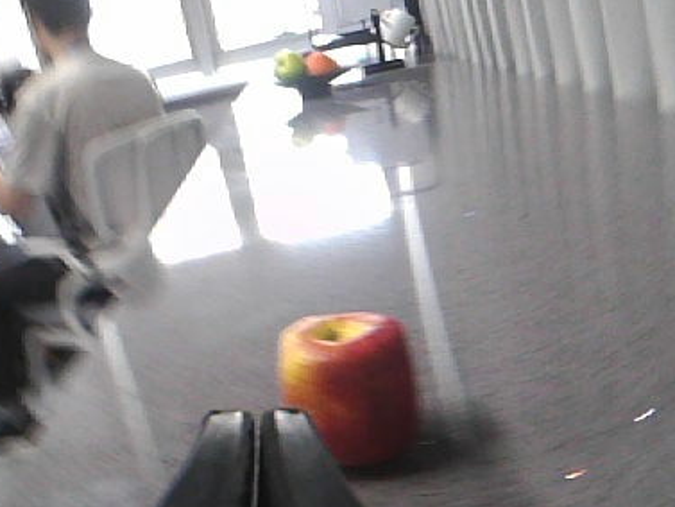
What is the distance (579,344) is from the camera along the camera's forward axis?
0.512 m

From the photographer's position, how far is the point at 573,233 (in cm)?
71.7

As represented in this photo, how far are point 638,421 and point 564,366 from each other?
0.075 meters

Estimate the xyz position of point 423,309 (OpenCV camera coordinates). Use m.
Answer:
(0.059, 0.039, 0.622)

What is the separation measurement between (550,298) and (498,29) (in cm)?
152.0

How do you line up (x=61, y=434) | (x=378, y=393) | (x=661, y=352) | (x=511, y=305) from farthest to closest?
(x=511, y=305), (x=61, y=434), (x=661, y=352), (x=378, y=393)

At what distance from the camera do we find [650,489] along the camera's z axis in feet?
1.198

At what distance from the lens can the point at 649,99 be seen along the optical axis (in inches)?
49.04

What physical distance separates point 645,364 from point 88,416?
332 millimetres

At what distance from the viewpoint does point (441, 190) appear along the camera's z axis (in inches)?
38.18

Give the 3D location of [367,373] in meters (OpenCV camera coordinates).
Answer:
(0.013, 0.054, 0.396)

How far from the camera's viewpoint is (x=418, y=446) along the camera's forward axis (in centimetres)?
43.2

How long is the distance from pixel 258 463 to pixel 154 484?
0.359 m

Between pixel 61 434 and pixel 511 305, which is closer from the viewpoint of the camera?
pixel 61 434

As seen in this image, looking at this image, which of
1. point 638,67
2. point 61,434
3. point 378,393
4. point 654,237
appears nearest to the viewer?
point 378,393

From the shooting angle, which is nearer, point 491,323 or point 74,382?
point 491,323

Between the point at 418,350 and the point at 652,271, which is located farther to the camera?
the point at 652,271

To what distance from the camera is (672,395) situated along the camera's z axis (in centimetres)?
43.8

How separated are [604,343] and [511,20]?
1503 mm

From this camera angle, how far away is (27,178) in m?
2.227

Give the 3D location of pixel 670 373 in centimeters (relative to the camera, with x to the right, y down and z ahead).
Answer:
(16.4, 6.0, 45.9)

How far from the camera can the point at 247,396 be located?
20.95 inches
